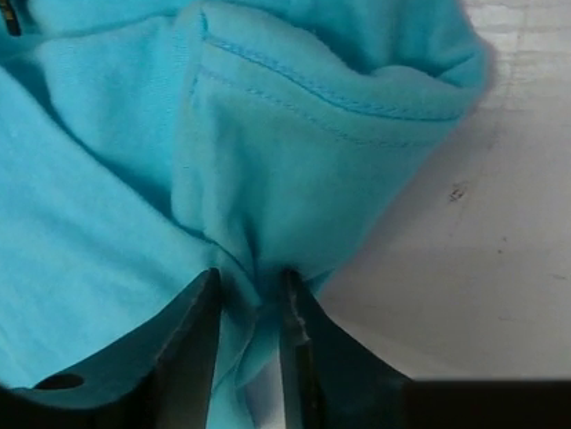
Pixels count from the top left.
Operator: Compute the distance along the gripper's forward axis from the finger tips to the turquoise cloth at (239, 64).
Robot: 23 mm
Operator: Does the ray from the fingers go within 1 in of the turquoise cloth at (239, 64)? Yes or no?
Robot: No
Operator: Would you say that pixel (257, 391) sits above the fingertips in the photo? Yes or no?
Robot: No
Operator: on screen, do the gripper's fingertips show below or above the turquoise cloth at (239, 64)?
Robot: Below
